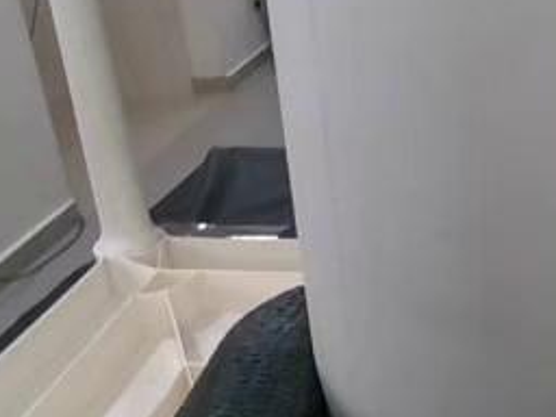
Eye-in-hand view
Q1. Say the depth of the spot at (x=396, y=177). Report lengths in centimeters.
A1. 6.3 cm

Q2. What's the as-the-crow-flies distance from the spot at (x=396, y=177) to the spot at (x=457, y=46) in centimeters?
A2. 1.0 cm

Q3. Roughly how far is the spot at (x=94, y=94) from the spot at (x=270, y=333) in the actual scene in centimeters?
A3. 57.5 cm

Q4. distance the spot at (x=431, y=318) and the spot at (x=409, y=268)
Report lengths in centimeters.
A4. 0.4 cm

Q5. I want to know how far the spot at (x=270, y=333) is from the camera. Report lengths in centimeters.
A5. 7.7 cm

Q6. Can you tell how far the spot at (x=94, y=94) is from the camera in centimeters?
A6. 63.2 cm

